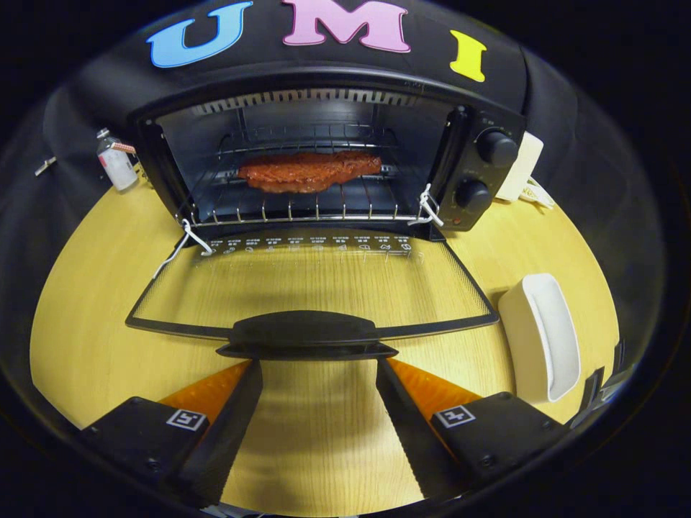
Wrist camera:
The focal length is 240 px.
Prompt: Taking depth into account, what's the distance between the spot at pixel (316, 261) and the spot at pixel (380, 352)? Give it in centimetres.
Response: 11.9 cm.

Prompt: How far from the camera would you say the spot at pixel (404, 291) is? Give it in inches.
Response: 8.2 in.

